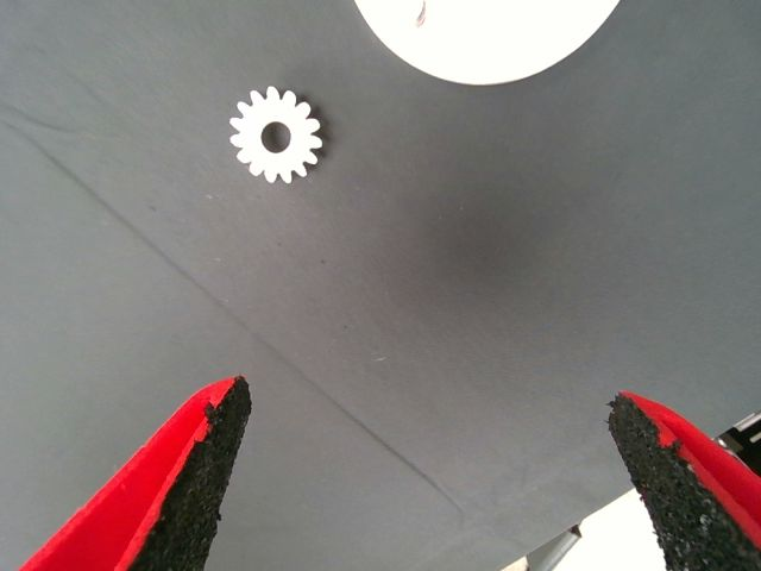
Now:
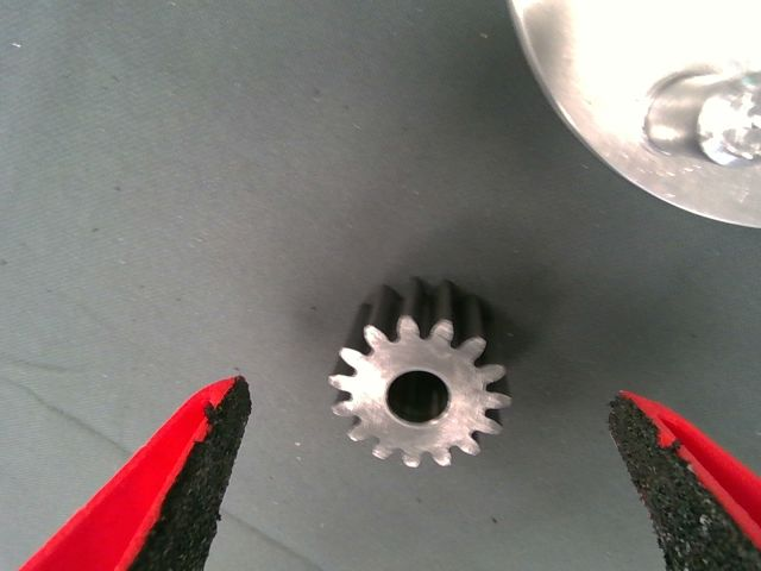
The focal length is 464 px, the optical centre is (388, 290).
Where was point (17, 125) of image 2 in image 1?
out of view
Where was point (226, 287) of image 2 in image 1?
[179, 83]
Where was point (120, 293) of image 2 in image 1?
[112, 79]
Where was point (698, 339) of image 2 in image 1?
[431, 145]
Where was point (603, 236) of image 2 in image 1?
[383, 78]
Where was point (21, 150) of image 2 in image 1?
out of view
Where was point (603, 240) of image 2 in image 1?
[383, 81]
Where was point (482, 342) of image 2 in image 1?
[309, 106]
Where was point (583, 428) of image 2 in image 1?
[374, 198]
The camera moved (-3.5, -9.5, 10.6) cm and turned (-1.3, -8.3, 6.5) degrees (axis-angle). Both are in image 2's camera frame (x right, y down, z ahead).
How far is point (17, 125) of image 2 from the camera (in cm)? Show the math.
In image 1: out of view, so can't triangulate
Depth: about 11.7 cm
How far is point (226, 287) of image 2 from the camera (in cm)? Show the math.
In image 1: (179, 83)
Lens distortion: small
Corrected for the turn = (179, 83) rotated by (1.3, 8.3, -6.5) degrees = (233, 102)
Parallax in y = 102 - 287 = -185 px
Pixels from centre = 102 - 290 = -188 px
Depth = (focal length * move down - pixels from centre * move ahead) / parallax = (464 * (-9.5) - (-188) * 10.6) / (-185) = (-4408 - (-1992.8)) / (-185) = -2415.2 / (-185) = 13.1 cm
